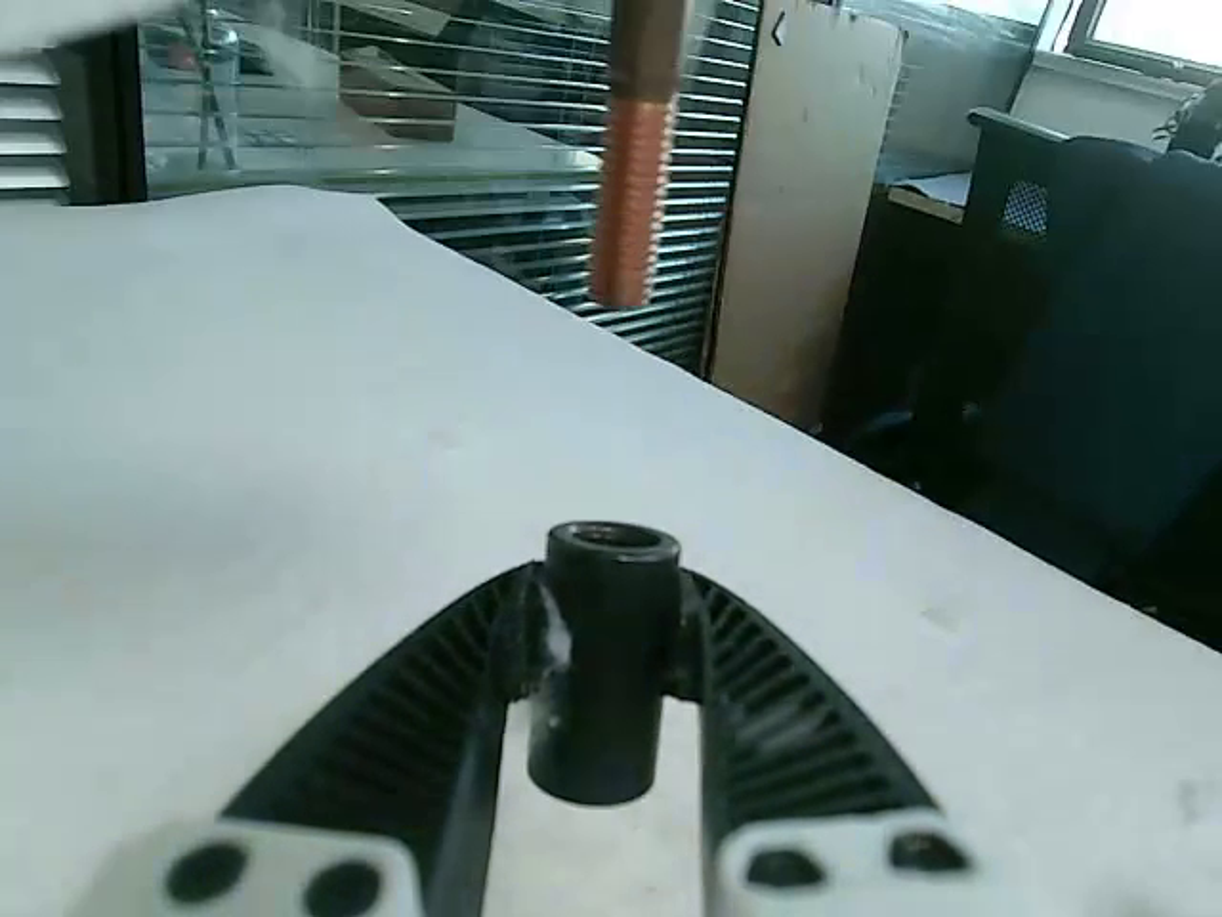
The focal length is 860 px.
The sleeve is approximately two centimetres in width.
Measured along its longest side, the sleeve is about four centimetres.
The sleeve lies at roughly twelve centimetres from the camera.
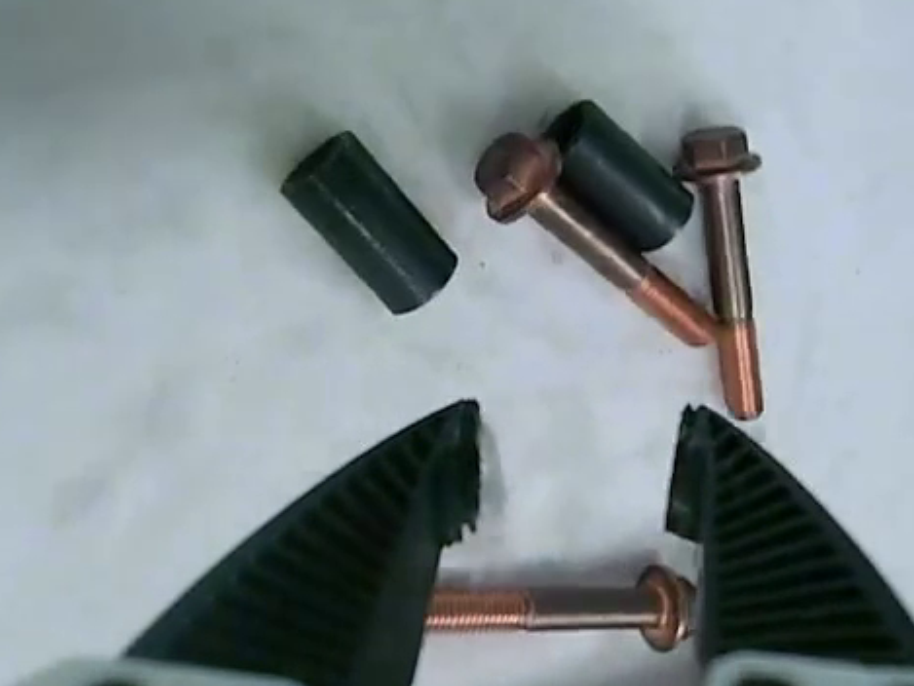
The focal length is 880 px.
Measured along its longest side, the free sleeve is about four centimetres.
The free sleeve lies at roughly seventeen centimetres from the camera.
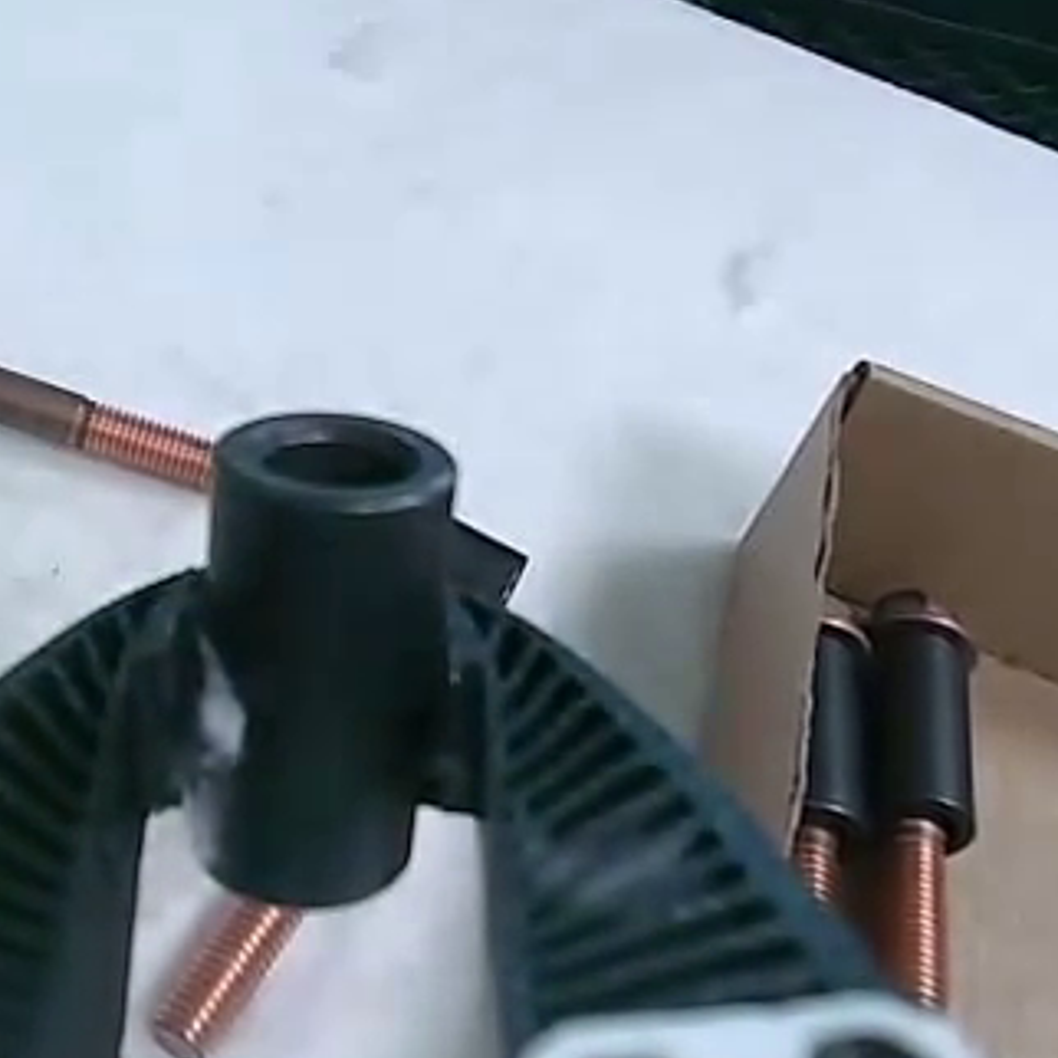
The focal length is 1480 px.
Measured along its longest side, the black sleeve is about four centimetres.
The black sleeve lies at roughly twelve centimetres from the camera.
